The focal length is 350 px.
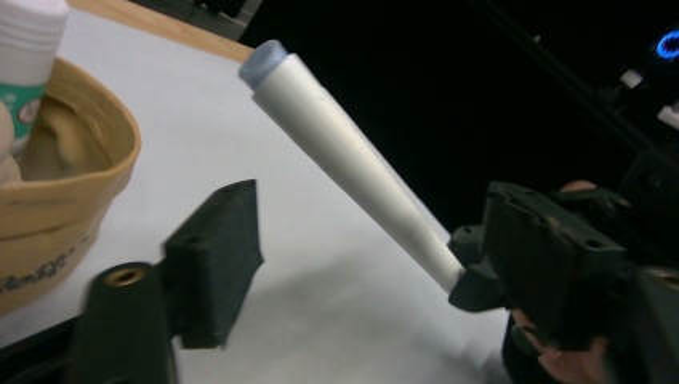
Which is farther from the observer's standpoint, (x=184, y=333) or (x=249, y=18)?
(x=249, y=18)

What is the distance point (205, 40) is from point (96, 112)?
15.21 inches

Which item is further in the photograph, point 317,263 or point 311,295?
point 317,263

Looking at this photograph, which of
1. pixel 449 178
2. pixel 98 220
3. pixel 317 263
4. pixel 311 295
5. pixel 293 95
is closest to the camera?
pixel 293 95

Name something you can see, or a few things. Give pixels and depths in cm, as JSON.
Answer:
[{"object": "barrel", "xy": [345, 151], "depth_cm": 7.8}]

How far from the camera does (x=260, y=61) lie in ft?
0.212

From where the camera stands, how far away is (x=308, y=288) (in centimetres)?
25.0

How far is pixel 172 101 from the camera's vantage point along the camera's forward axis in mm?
294

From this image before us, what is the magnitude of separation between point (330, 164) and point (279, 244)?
0.635 ft

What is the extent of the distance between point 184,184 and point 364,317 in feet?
0.542

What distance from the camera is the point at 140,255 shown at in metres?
0.183

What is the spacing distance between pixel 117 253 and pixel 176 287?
128mm

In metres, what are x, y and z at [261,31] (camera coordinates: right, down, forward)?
(-0.324, -0.675, 1.449)

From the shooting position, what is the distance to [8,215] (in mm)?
91

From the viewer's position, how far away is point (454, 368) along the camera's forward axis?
30.1 centimetres

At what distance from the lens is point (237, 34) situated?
2.339 m

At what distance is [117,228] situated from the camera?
0.185 meters

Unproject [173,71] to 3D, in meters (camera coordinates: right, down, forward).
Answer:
(-0.157, -0.115, 0.328)
